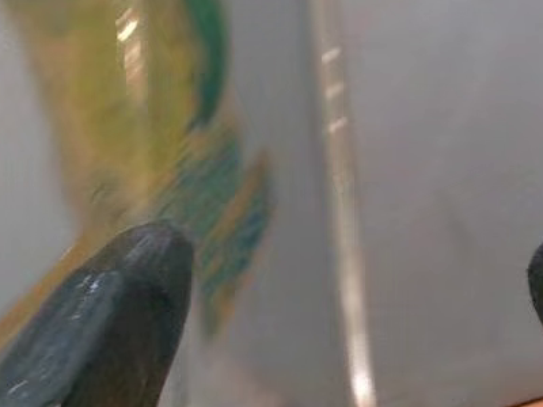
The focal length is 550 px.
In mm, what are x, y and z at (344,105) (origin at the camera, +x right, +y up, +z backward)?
(76, 102, -573)

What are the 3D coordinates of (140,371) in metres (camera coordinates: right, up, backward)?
(-0.018, -0.023, -0.078)

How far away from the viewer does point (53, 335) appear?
0.219ft

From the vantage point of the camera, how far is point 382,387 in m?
0.794

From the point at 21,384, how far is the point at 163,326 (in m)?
0.028

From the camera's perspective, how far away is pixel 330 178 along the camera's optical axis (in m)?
0.610

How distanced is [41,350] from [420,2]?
54.1 cm

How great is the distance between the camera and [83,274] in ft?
0.255

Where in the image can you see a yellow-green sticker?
[147,88]

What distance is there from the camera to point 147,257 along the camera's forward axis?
3.46 inches

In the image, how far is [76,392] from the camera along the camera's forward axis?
0.062m

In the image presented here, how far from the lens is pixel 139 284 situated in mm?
81

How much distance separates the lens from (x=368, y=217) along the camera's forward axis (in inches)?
25.18
